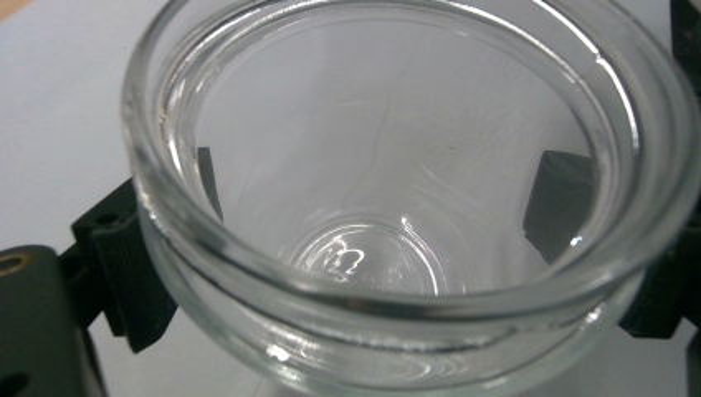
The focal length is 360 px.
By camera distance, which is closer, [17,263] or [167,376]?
[17,263]

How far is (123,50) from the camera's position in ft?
0.866

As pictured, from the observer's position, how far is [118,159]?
0.217m

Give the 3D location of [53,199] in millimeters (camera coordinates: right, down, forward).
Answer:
(-168, 0, 202)

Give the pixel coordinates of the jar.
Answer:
[397,205]

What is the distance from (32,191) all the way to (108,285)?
0.617 ft

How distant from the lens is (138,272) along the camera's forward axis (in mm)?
73

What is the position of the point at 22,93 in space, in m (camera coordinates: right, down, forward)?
(-0.219, -0.070, 0.238)

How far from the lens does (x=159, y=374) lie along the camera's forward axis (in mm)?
162

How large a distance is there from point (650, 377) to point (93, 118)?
1.141 feet

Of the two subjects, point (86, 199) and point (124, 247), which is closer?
point (124, 247)

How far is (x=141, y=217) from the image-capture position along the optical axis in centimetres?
7.6

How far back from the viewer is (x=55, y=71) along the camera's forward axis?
249 millimetres

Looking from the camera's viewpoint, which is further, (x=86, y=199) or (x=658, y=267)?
(x=86, y=199)

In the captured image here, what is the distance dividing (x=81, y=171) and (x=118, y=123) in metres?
0.039

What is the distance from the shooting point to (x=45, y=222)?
0.195 meters

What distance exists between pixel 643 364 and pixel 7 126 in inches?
15.20

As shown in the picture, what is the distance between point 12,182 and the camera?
0.673 feet
